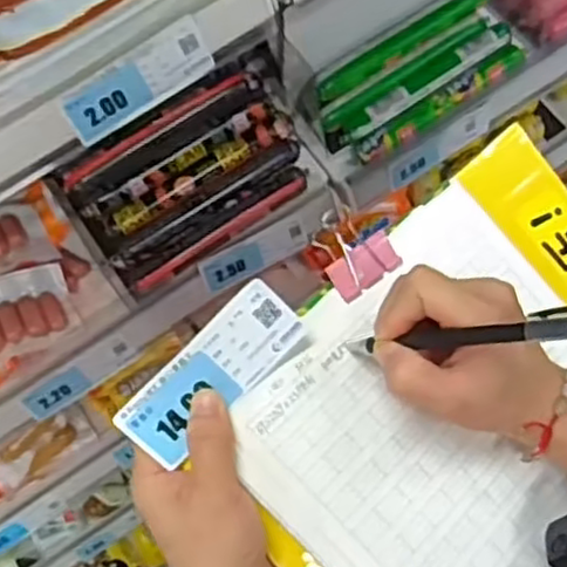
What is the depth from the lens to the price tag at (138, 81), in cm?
50.5
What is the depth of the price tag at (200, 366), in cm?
39.4
